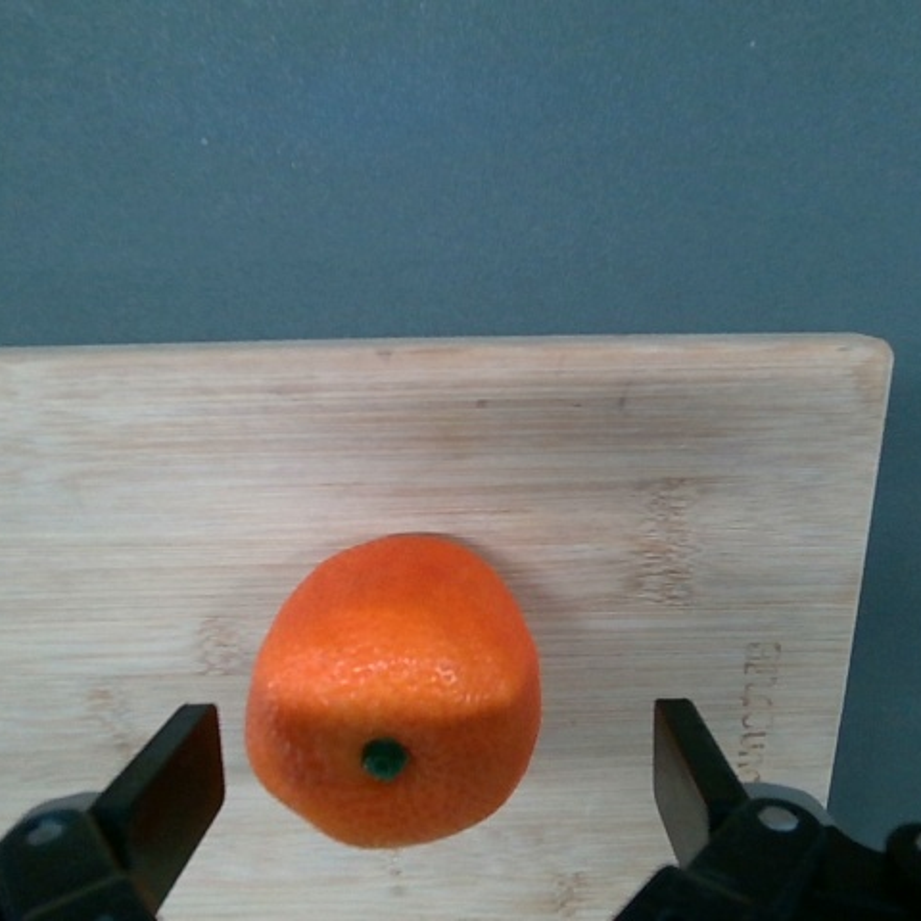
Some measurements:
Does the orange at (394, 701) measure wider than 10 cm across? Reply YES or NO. NO.
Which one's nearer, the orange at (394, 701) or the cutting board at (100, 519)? The orange.
